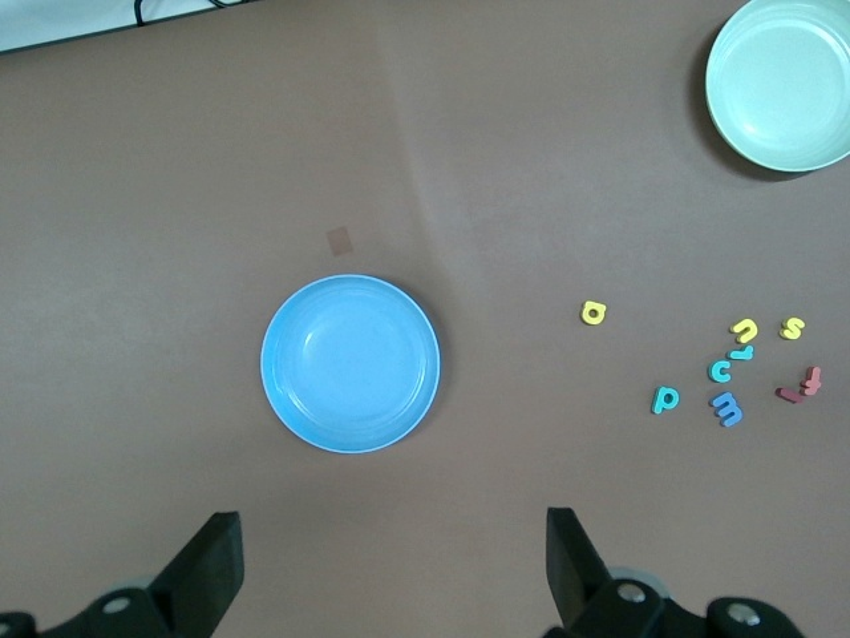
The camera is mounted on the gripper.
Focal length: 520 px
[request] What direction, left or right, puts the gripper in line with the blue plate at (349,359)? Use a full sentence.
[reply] Horizontally, the blue plate at (349,359) is offset from the gripper to the left.
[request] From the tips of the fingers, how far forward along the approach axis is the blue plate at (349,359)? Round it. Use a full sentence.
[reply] Measured along the approach axis, the fingertips are short of the blue plate at (349,359) by 17 inches.
